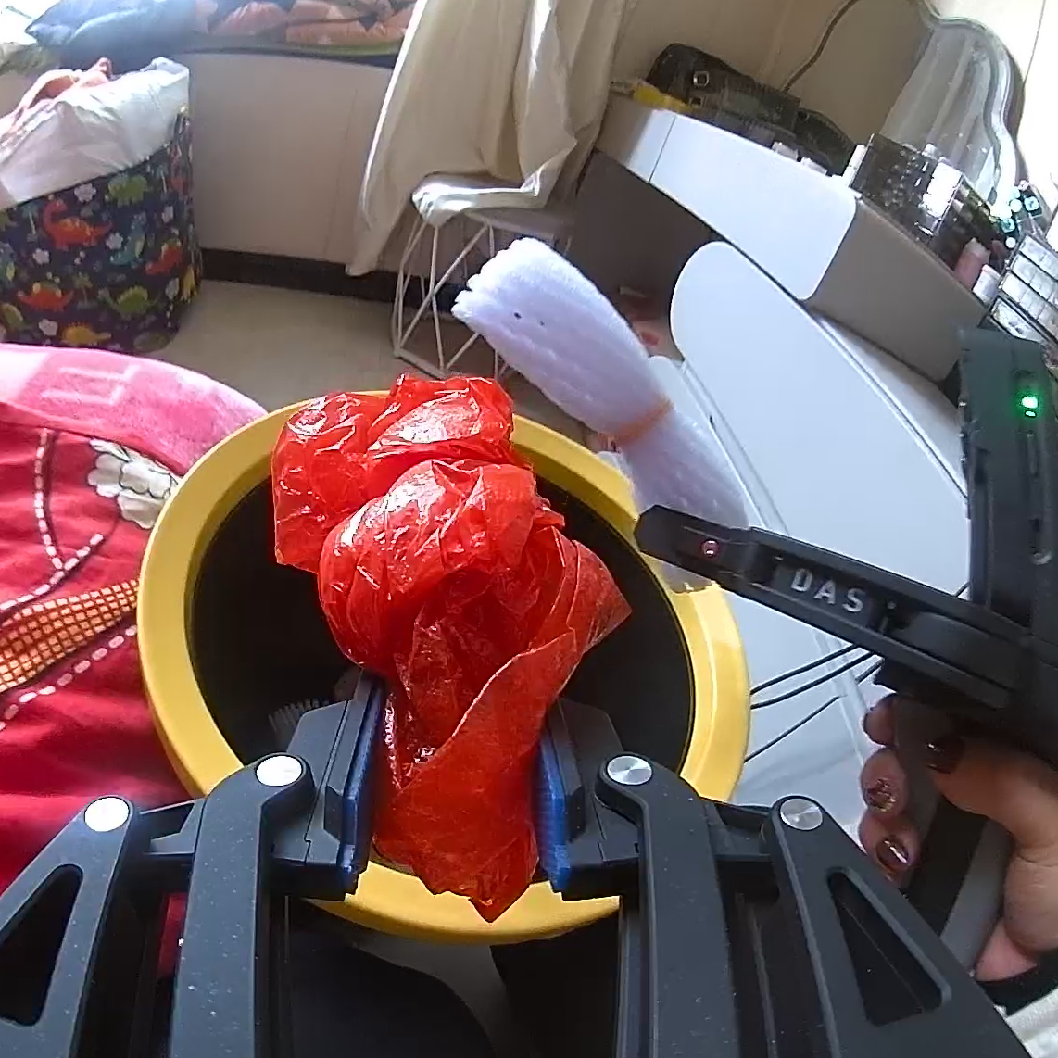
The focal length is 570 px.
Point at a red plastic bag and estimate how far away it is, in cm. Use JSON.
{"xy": [455, 589], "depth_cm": 9.7}
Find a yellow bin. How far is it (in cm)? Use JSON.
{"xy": [233, 636], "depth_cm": 23.5}
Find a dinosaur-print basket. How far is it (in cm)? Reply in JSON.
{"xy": [89, 263], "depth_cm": 86.6}
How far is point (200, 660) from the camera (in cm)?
19.0
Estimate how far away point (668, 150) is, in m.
0.747
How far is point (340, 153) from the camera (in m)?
1.133
